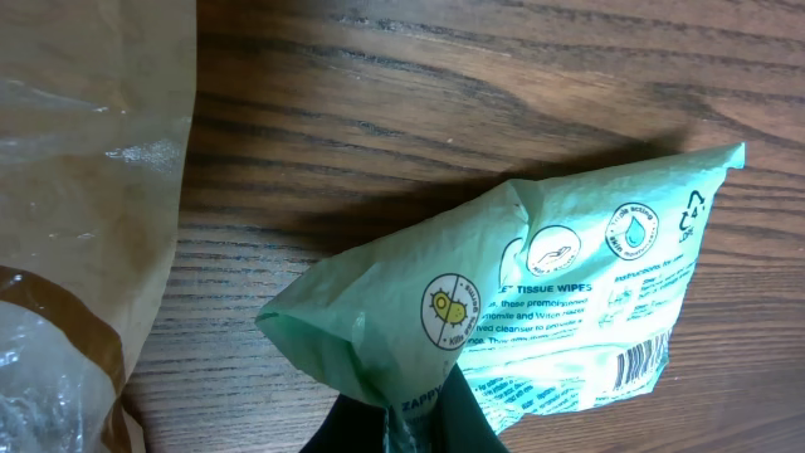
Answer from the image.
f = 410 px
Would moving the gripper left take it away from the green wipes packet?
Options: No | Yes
Yes
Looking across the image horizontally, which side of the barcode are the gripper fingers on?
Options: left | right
left
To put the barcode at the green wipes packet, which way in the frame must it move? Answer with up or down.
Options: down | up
up
